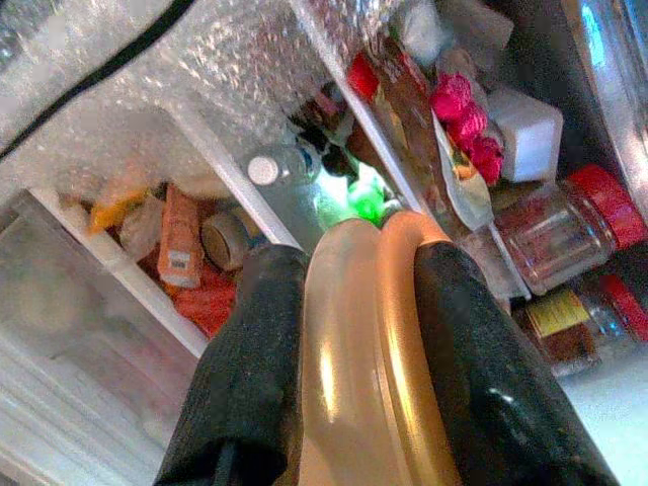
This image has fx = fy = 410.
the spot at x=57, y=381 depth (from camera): 63.6 centimeters
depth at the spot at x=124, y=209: 51.4 centimeters
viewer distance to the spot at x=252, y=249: 60.0 centimeters
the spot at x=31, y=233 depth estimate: 51.0 centimeters
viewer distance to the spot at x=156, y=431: 70.7 centimeters
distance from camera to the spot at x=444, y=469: 6.2 centimeters
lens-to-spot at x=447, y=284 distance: 7.5 centimeters
